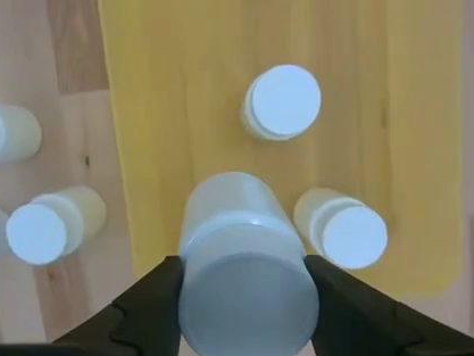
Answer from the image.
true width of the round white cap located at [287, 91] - 35 mm.
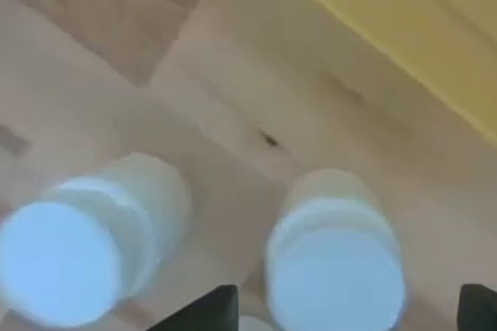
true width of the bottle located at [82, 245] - 36 mm.
